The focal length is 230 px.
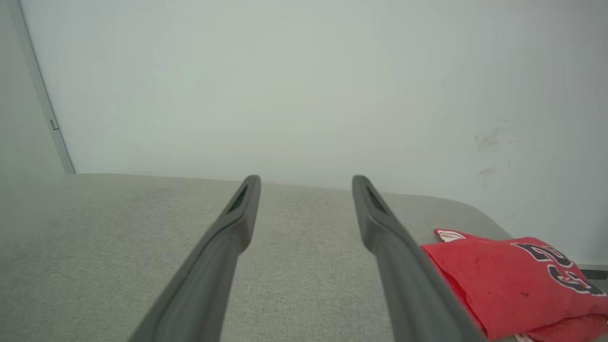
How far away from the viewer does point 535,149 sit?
62.5cm

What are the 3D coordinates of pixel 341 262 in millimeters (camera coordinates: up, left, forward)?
(-128, -53, 319)

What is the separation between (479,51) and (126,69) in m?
0.967

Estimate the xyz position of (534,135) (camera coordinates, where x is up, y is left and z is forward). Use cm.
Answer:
(9.2, -63.3, 61.2)

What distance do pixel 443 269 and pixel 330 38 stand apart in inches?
21.94

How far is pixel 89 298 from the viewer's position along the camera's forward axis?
0.842ft

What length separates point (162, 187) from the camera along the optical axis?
52.7 centimetres

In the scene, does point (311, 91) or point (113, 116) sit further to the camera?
point (113, 116)

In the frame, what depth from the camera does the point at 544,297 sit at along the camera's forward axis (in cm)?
25.2

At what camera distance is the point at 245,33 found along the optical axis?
0.606m

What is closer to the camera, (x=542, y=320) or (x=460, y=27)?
(x=542, y=320)

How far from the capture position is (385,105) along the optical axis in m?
0.628

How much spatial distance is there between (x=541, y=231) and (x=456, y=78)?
56.9 cm

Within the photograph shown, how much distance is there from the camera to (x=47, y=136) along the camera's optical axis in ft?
2.499

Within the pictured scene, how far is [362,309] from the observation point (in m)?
0.258

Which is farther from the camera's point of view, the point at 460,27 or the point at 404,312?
the point at 460,27

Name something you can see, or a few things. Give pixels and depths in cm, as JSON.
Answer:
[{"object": "garment", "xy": [513, 280], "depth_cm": 27.0}]

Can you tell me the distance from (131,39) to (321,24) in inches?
21.22
